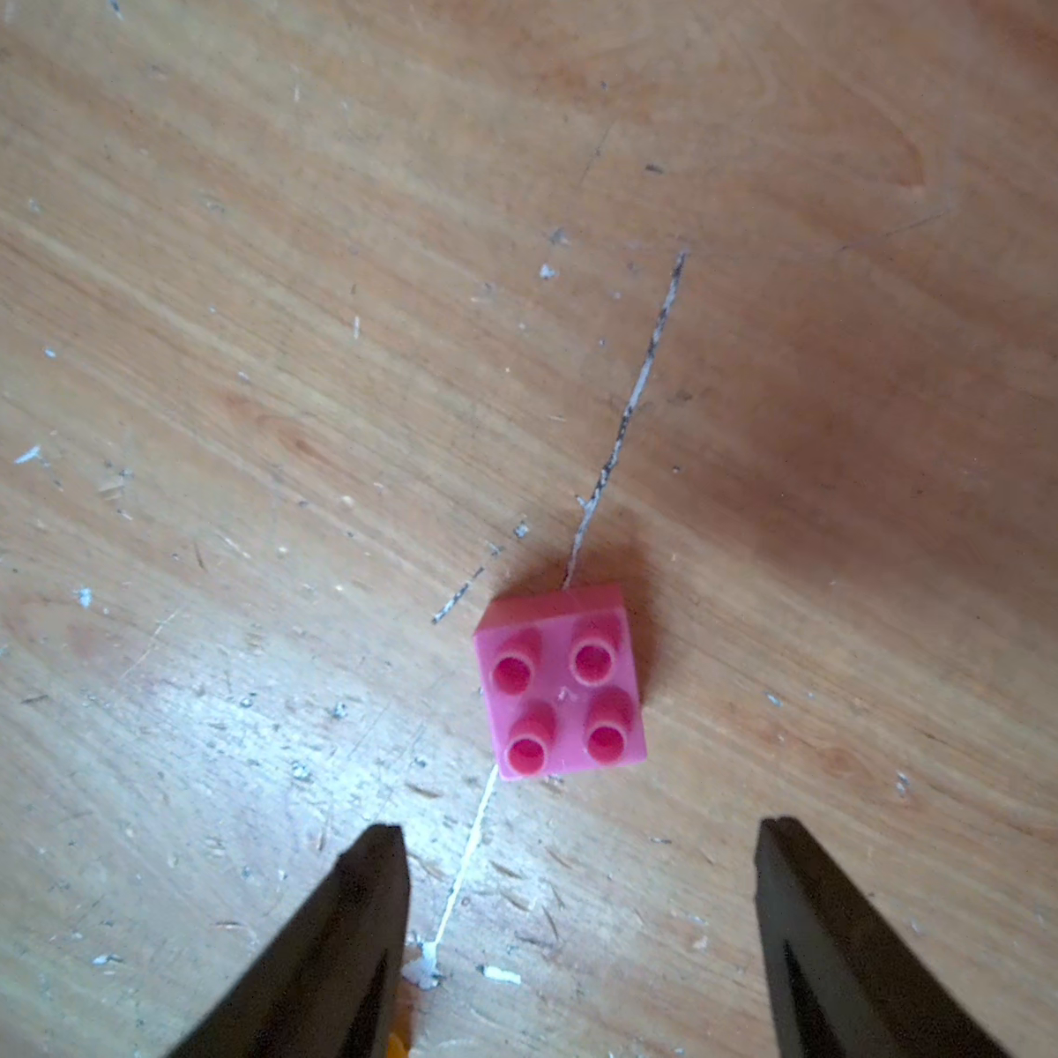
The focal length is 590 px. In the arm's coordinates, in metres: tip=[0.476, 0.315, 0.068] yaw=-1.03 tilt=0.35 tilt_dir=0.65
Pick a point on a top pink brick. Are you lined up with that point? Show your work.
Top pink brick: at (555, 655)
Spot straight below the gripper: (590, 761)
Offset right in the picture ≈ -0.007 m
Offset up in the picture ≈ 0.020 m
Picture right, in the arm's axes = (cos(yaw), sin(yaw)) = (cos(-1.03), sin(-1.03)) = (0.515, -0.857)
Picture up, in the arm's axes = (-sin(yaw), cos(yaw)) = (0.857, 0.515)
Move = offset right · picture right + offset up · picture up = -0.007 · (0.515, -0.857) + 0.020 · (0.857, 0.515) = (0.014, 0.016) m
Goal = tip + move = (0.476, 0.315) + (0.014, 0.016) = (0.490, 0.331) m
Length of the move = √(0.014² + 0.016²) = 0.021 m
Lined up (within 0.02 m)? 0.021 ≥ 0.02, so no
